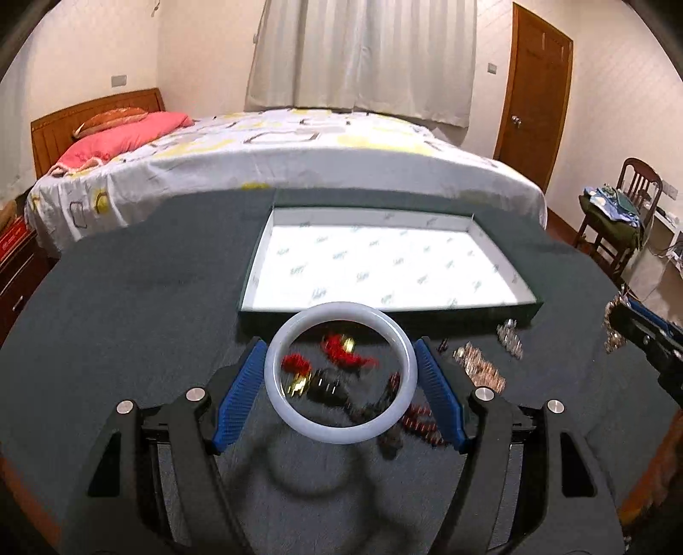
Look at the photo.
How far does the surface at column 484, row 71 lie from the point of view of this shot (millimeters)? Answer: 1386 mm.
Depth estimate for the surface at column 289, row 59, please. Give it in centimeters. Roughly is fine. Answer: 136 cm.
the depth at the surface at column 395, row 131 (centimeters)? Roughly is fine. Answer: 94 cm.
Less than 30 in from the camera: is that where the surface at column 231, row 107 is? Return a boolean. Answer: False
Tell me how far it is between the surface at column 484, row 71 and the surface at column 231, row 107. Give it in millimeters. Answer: 2020 mm.
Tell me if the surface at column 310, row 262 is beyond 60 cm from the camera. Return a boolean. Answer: False
